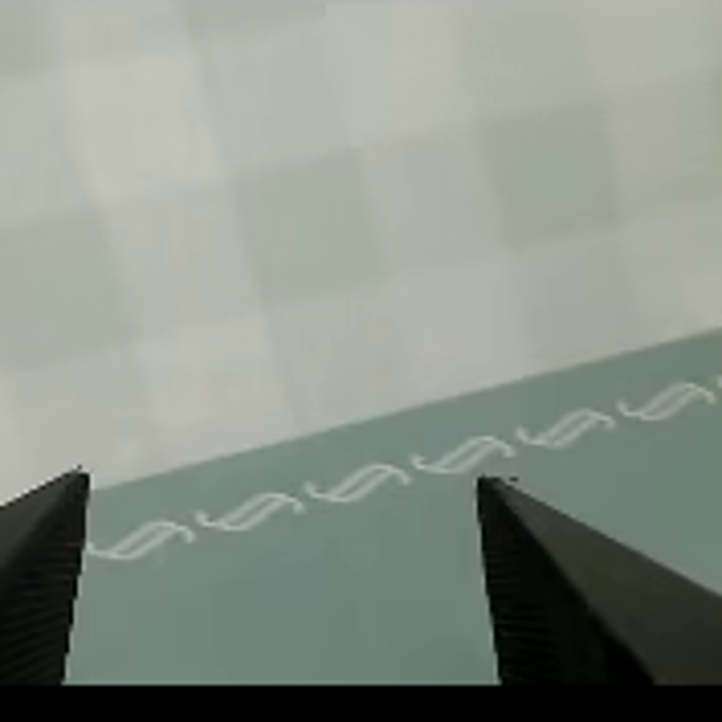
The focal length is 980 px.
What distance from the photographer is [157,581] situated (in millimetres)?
300

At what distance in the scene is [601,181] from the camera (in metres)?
0.31

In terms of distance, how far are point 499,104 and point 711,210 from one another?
79 millimetres

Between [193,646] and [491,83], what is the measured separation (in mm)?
197

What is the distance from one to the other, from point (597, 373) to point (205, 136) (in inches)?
5.70

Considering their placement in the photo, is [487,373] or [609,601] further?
[487,373]

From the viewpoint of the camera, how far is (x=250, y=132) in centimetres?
28.9

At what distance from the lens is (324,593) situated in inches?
12.23

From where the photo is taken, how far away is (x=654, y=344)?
325mm

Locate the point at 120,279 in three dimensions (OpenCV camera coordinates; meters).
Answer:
(-0.071, -0.024, 0.286)

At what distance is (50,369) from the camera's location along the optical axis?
285mm

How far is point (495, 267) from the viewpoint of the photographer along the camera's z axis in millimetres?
310

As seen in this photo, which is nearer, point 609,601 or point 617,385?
point 609,601

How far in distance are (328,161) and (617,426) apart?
12.7cm

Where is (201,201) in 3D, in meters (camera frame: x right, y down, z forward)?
(-0.047, -0.047, 0.288)

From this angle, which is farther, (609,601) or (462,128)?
(462,128)

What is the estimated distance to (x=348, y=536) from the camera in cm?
31.0

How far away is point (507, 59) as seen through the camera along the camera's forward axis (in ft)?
0.99

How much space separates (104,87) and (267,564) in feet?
0.50

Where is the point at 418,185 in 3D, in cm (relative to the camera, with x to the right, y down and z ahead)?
(1.7, -5.4, 30.2)

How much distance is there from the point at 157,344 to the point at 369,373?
66mm
